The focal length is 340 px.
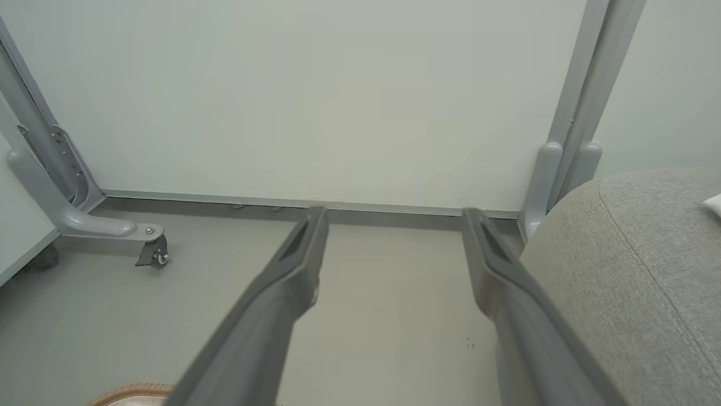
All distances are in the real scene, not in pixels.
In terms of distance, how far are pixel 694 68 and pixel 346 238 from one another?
0.685 meters

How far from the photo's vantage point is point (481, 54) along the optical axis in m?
0.515

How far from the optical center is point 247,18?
21.48 inches

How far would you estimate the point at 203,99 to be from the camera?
2.115 feet

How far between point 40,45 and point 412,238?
2.676 feet

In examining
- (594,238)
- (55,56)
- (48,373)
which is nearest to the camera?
(594,238)

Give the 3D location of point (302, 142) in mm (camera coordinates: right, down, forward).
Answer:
(-110, -117, 661)

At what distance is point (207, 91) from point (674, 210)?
0.692m

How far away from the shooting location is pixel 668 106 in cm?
49.9

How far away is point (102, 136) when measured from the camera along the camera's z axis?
73.7 cm

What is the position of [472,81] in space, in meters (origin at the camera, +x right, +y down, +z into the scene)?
(0.184, -0.199, 0.540)

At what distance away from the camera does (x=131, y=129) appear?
0.715 metres

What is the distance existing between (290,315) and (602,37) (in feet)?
1.994

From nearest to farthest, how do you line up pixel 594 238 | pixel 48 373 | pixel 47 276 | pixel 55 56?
pixel 594 238, pixel 48 373, pixel 55 56, pixel 47 276

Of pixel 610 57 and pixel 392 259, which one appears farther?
pixel 392 259

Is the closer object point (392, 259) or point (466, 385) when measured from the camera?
point (466, 385)

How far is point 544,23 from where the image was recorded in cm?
47.4

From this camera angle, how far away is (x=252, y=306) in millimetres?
74

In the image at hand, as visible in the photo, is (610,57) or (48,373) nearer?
(610,57)

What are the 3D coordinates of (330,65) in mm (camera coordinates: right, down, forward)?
(-48, -229, 568)

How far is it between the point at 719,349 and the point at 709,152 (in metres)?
0.571

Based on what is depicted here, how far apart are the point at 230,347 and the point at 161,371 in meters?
0.610

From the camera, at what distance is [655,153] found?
546 millimetres
